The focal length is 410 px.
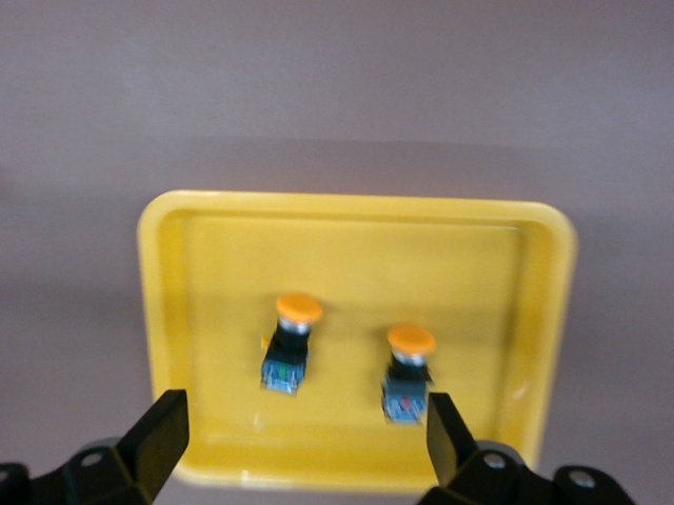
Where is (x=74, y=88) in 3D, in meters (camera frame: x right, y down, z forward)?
(-0.205, -0.128, 0.311)

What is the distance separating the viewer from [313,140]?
0.318 meters

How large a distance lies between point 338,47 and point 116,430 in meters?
0.395

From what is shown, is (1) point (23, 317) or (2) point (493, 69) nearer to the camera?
(2) point (493, 69)

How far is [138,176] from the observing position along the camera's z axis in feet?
1.072

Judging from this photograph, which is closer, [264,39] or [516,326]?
[264,39]

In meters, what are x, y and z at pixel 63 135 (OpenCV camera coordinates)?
(-0.219, -0.094, 0.320)

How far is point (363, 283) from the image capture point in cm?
34.5

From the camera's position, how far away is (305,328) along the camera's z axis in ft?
1.077

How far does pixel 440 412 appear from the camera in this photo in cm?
13.0

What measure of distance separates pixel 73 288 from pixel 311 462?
0.264 meters

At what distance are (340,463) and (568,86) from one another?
14.64 inches

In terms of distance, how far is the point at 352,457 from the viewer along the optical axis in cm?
38.2

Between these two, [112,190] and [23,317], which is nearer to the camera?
[112,190]

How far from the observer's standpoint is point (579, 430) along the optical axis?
37.6 cm

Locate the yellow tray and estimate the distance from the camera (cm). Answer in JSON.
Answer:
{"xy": [358, 215], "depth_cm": 32.9}

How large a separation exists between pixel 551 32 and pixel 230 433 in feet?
1.417

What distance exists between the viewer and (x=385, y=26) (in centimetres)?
29.7
